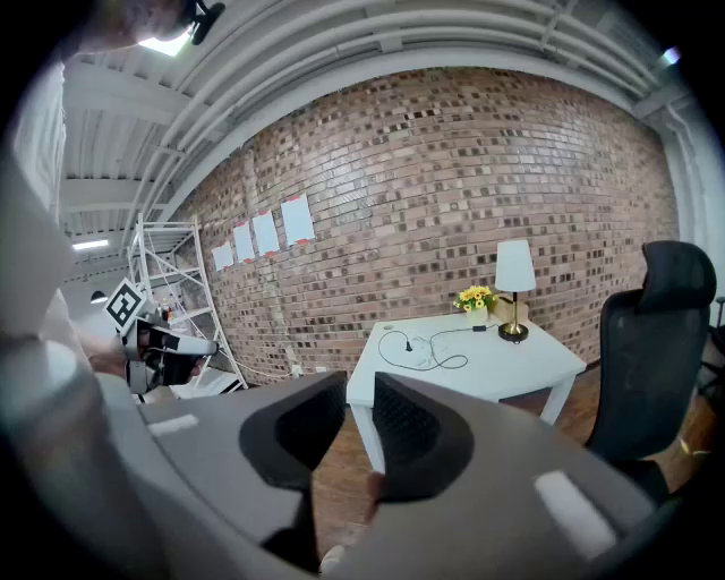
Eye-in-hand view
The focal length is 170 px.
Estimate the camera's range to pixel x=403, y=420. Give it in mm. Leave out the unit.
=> 74
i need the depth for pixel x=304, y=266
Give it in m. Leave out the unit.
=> 1.099
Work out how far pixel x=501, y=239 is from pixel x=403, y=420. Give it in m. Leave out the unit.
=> 1.077
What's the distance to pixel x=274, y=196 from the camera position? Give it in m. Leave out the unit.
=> 1.046
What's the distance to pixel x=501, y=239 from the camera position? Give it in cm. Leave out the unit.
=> 77.0
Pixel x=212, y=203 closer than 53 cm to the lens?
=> no
